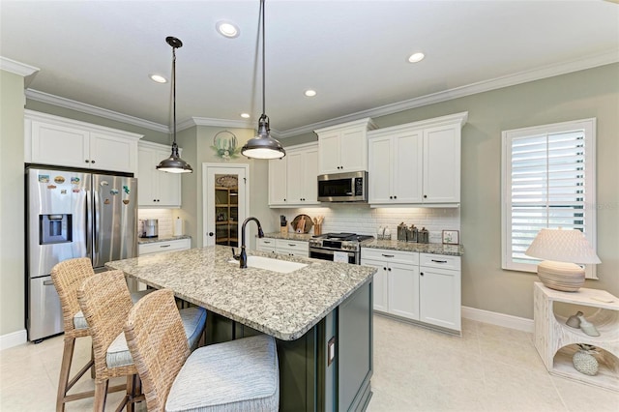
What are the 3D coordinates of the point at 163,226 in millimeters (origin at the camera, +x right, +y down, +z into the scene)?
(-2647, 378, 4445)

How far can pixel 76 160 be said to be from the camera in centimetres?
306

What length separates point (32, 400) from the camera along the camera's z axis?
1807 mm

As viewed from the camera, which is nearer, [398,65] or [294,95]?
[398,65]

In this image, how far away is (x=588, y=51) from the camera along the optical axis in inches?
93.0

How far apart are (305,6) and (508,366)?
3.45 meters

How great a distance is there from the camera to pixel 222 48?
2305mm

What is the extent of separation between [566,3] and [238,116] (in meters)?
3.76

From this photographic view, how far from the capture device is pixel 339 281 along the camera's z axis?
1561 mm

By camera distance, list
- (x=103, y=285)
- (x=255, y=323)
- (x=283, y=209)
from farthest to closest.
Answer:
(x=283, y=209)
(x=103, y=285)
(x=255, y=323)

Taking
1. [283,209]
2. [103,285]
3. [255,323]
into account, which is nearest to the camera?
[255,323]

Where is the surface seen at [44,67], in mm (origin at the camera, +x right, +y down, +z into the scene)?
(-2811, -1475, 2598)

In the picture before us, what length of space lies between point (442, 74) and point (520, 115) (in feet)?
3.36

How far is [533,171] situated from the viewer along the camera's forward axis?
272 centimetres

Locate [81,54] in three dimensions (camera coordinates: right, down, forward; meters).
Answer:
(-2.23, -1.48, 2.40)

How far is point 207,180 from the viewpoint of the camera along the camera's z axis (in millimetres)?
4152

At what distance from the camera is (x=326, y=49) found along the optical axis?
7.61 feet

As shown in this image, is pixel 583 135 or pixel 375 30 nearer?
pixel 375 30

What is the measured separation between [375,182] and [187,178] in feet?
10.6

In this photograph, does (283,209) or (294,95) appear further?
(283,209)

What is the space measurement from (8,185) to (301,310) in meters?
3.41

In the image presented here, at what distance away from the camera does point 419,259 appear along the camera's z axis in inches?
112

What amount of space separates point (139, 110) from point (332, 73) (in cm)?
305
